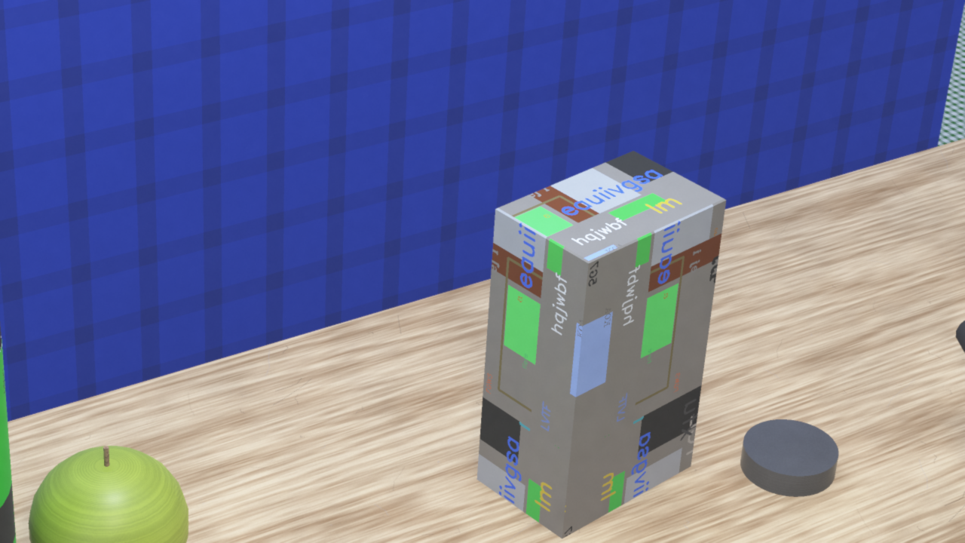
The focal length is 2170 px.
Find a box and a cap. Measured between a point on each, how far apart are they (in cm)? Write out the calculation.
Box: at (596, 339), depth ≈ 103.2 cm
Cap: at (789, 458), depth ≈ 113.2 cm
Difference across the image ≈ 12.4 cm
Depth difference = 113.2 - 103.2 = 10.0 cm
Distance = √(difference across the image² + depth difference²) = √(12.4² + 10.0²) = 15.9 cm
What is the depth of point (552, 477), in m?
1.075
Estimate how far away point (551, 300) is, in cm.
102.9
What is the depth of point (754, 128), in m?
1.751
